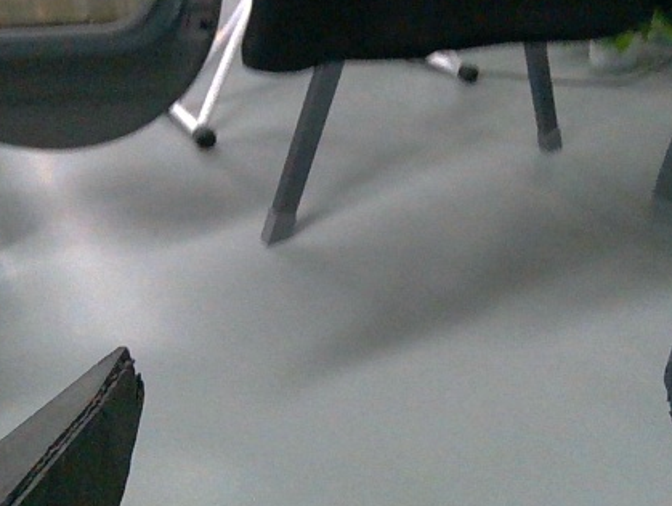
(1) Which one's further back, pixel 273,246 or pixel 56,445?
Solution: pixel 273,246
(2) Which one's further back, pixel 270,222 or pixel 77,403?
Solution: pixel 270,222
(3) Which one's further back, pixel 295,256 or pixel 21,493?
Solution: pixel 295,256
